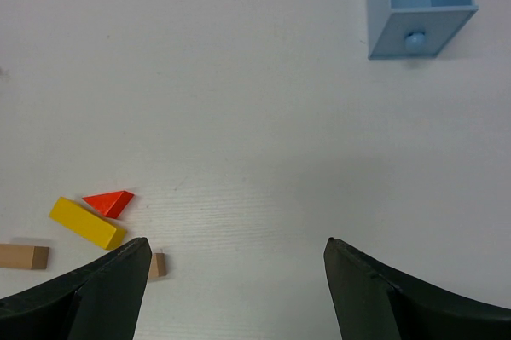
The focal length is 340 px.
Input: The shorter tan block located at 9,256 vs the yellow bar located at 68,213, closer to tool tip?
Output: the yellow bar
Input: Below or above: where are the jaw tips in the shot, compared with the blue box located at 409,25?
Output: below
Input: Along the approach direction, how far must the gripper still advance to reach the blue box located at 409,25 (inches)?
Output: ~9.8 inches
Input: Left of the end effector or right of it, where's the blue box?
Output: right
